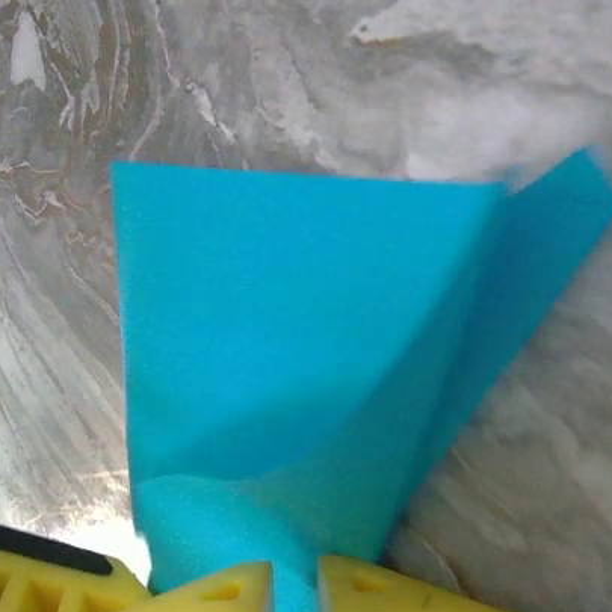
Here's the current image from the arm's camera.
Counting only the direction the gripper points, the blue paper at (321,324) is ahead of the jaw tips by 1.4 cm.
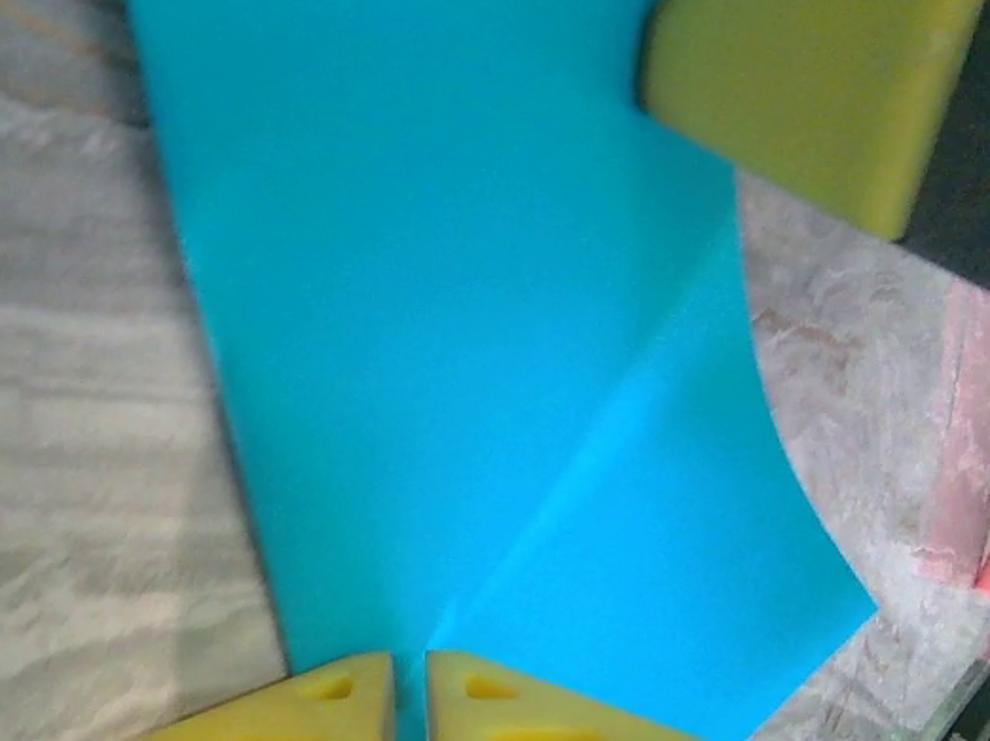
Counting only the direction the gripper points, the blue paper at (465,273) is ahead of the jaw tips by 1.8 cm.
